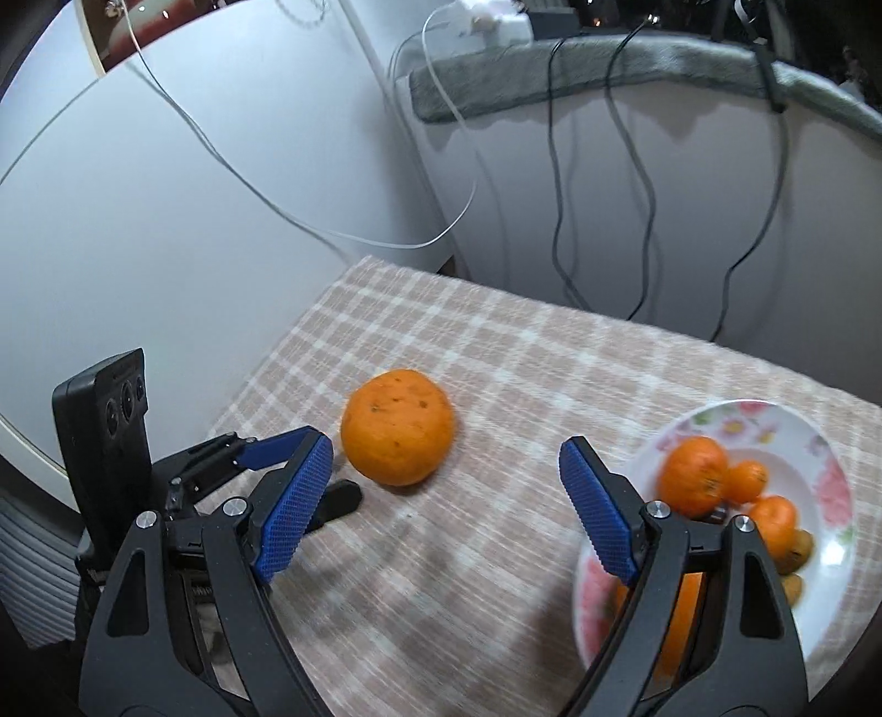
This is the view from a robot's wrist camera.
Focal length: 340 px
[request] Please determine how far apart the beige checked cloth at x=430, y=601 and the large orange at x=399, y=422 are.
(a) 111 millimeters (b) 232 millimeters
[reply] (a)
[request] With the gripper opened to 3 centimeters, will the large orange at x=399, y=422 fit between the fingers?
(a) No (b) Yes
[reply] (a)
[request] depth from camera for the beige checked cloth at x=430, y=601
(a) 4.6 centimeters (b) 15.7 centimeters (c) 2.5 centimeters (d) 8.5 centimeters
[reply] (b)
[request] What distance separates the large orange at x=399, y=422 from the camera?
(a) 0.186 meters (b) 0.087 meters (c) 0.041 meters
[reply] (a)
